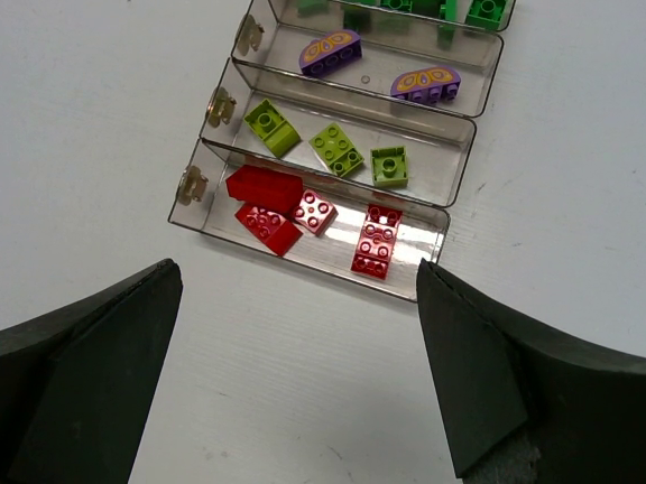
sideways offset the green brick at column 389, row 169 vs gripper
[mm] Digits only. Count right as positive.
73

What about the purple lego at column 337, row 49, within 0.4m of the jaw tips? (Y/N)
Y

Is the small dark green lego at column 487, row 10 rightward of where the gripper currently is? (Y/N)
Y

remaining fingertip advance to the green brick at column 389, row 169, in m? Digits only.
0.216

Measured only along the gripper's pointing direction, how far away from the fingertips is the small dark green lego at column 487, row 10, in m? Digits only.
0.344

